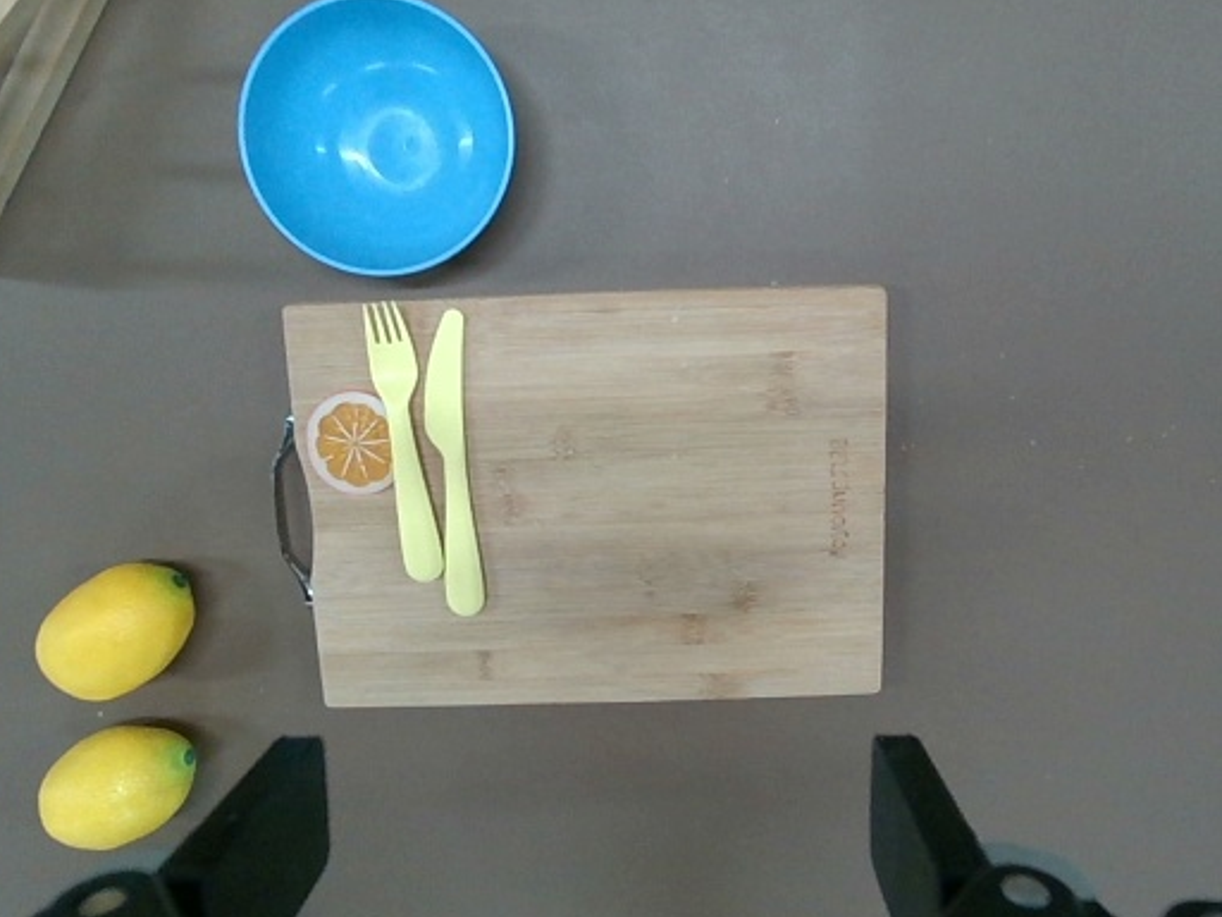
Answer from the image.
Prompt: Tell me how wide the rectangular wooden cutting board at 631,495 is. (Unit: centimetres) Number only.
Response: 32.3

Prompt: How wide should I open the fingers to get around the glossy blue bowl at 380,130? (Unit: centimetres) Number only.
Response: 13.5

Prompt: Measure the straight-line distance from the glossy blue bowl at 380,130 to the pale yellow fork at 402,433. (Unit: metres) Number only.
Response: 0.162

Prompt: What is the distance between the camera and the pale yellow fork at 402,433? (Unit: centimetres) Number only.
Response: 51.0

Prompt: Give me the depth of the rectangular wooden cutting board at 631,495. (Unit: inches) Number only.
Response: 20.5

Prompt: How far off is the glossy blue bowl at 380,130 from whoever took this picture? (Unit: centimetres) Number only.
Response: 48.4

